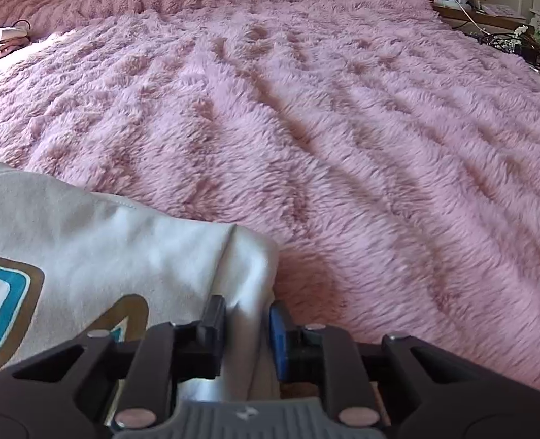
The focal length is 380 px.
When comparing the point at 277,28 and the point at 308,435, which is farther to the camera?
the point at 277,28

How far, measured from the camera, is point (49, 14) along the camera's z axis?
3.624 feet

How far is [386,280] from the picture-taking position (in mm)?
181

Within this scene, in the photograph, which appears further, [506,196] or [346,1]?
[346,1]

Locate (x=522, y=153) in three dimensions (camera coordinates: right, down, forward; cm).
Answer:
(22.3, -5.7, 27.8)

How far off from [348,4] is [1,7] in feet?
4.62

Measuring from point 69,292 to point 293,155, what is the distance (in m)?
0.18

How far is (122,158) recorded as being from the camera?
0.953 ft

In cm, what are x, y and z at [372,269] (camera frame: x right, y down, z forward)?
(5.2, 2.5, 18.8)

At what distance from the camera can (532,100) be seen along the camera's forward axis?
387 mm

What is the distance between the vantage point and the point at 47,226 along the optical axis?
0.21 metres

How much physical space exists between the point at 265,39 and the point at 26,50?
2.478 ft

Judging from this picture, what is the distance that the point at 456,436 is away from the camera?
49mm

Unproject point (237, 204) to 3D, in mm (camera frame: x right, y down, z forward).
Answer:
(-20, -9, 236)

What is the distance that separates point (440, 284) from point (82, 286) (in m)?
0.18

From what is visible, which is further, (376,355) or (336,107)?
(336,107)

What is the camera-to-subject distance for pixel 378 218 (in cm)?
21.8

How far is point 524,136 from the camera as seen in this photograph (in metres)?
0.30

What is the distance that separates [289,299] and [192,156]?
0.15 metres

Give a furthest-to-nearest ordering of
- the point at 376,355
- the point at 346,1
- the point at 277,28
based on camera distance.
the point at 346,1, the point at 277,28, the point at 376,355

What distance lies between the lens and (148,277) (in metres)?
0.16

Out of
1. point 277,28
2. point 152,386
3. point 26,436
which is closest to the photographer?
point 26,436

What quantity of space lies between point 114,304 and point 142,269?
0.068 ft
